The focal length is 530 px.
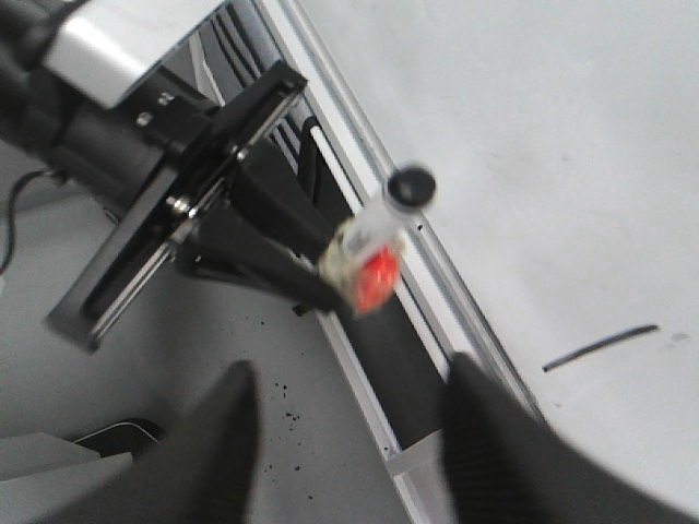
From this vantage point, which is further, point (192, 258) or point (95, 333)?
point (192, 258)

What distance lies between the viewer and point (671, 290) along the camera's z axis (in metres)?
0.19

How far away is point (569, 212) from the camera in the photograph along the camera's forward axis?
0.735 feet

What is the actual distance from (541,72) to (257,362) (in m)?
1.02

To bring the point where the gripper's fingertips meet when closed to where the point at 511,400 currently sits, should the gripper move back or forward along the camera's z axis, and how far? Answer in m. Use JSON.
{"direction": "back", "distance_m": 0.026}

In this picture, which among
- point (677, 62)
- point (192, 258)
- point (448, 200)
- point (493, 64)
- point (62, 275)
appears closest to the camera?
point (677, 62)

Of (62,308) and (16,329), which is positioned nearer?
(62,308)

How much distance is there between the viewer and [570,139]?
210 mm

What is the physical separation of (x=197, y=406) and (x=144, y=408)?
1.08 meters

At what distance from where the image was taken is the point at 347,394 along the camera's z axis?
3.707 feet

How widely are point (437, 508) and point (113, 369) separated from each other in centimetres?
79.2

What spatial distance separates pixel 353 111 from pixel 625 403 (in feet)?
0.85

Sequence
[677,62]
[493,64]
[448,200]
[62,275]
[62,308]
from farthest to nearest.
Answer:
1. [62,275]
2. [448,200]
3. [493,64]
4. [62,308]
5. [677,62]

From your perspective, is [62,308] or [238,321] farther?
[238,321]

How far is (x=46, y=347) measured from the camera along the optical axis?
1.09m

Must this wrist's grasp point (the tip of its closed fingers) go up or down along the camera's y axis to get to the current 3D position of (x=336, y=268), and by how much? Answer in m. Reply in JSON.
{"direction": "up", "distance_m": 0.025}

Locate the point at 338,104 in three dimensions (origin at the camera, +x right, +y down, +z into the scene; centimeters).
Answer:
(-1.3, -12.0, 43.8)

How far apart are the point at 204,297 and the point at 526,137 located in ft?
3.48

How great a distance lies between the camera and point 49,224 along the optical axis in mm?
1229

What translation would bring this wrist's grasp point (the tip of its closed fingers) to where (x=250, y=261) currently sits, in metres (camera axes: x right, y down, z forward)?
(-0.040, -0.028, 0.088)

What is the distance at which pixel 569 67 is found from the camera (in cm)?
19.9

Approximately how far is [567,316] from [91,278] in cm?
20.2

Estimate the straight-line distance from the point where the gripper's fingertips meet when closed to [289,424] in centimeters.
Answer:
103.2

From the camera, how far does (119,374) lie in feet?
3.56

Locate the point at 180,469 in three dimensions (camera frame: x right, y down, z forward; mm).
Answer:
(-27, 34, 84)

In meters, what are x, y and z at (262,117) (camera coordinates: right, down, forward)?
(-0.041, -0.060, 0.241)

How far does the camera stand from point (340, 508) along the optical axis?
40.15 inches
